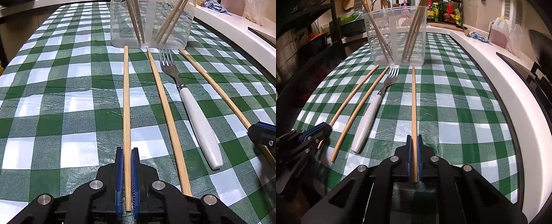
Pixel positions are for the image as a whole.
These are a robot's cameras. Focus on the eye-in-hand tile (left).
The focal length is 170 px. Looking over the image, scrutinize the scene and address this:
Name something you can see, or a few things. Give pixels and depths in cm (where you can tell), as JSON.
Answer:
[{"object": "green-checked tabletop", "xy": [45, 124], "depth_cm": 14.0}, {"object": "loose chopstick", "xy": [167, 118], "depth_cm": 15.7}, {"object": "white-handled fork", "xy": [195, 115], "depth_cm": 15.6}, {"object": "clear plastic container", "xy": [154, 5]}]

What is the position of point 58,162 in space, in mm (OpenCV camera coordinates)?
(-63, 40, 117)

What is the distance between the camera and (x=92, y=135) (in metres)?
0.140

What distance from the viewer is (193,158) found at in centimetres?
13.3

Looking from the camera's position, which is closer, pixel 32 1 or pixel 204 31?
pixel 204 31

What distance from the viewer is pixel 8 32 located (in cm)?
53.6

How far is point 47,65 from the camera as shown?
0.688ft

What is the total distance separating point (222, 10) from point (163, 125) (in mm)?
606

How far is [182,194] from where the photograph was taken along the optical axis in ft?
0.238

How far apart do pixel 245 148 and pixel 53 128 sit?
0.631 ft

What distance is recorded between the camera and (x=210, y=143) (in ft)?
0.441

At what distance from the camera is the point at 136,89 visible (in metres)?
0.190

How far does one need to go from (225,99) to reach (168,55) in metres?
0.120

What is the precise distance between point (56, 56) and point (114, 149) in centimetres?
18.9

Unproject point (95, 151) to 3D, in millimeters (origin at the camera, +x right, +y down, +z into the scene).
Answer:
(-34, 32, 129)

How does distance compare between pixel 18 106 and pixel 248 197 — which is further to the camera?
pixel 18 106

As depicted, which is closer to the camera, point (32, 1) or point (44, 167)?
point (44, 167)

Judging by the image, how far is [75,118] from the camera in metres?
0.150
